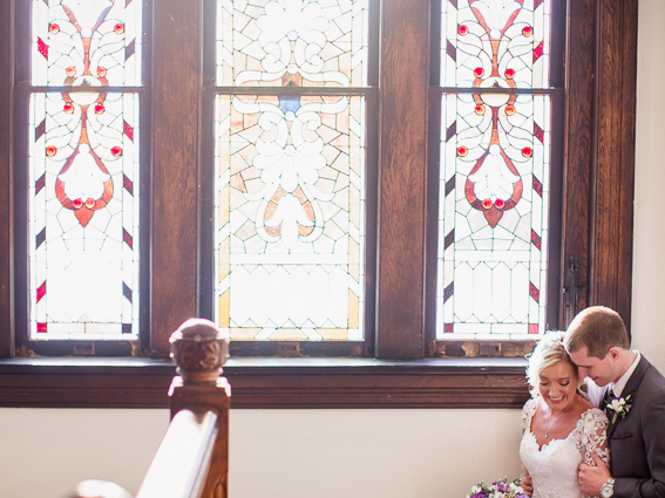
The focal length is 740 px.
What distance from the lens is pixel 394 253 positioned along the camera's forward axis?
3108 mm

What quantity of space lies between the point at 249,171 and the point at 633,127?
1.62 m

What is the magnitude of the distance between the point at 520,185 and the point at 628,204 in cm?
45

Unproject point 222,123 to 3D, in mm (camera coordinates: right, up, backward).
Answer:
(-472, 536, -3191)

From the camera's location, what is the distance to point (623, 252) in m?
3.04

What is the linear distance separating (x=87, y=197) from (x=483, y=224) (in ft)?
5.61

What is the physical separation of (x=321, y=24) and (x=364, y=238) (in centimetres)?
93

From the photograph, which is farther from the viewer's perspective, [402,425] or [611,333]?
[402,425]

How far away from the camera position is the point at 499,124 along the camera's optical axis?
3.19m

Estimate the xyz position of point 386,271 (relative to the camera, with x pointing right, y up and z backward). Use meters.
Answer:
(0.23, -0.10, -3.11)

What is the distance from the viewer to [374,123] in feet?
10.4

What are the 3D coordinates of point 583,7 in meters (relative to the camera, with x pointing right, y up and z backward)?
(1.06, 1.01, -3.13)

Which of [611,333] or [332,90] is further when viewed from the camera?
[332,90]

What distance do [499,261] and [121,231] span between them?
1637mm

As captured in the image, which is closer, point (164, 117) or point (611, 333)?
point (611, 333)

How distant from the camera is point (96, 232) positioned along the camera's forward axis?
10.4ft

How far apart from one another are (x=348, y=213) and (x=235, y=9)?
3.26 feet

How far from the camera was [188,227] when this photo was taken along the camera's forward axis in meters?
3.11

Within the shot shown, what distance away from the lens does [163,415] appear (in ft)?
9.98

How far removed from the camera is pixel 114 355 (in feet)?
10.4

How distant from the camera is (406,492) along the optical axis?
9.96 ft
